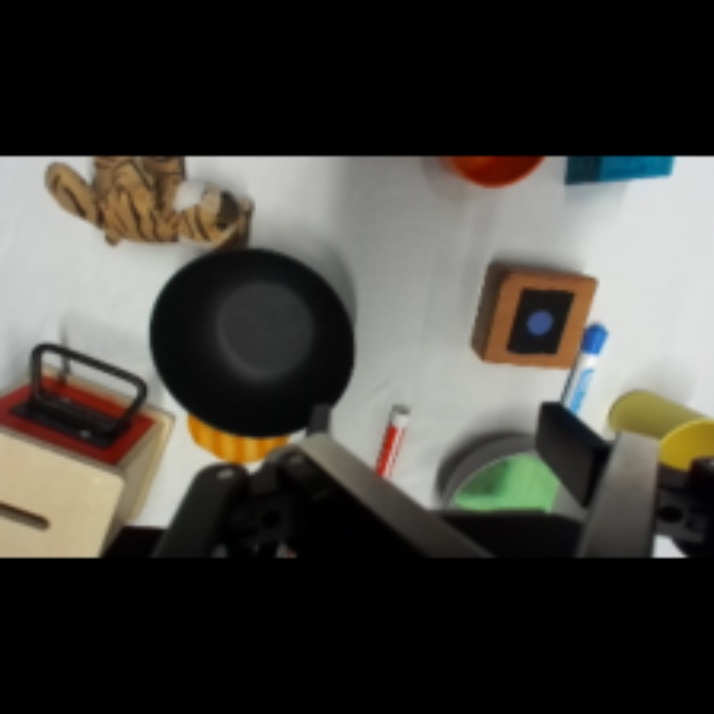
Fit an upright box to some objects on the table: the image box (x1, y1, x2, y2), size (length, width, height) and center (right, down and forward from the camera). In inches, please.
tiger plush toy: [45, 156, 255, 249]; [5.2, 2.7, 2.8]; [-6.2, -5.1, 12.5] in
brown wooden box: [472, 265, 599, 370]; [3.8, 3.5, 1.7]; [6.4, -1.6, 14.6] in
red marker: [376, 408, 411, 478]; [3.2, 0.9, 0.7]; [1.5, 3.7, 16.9] in

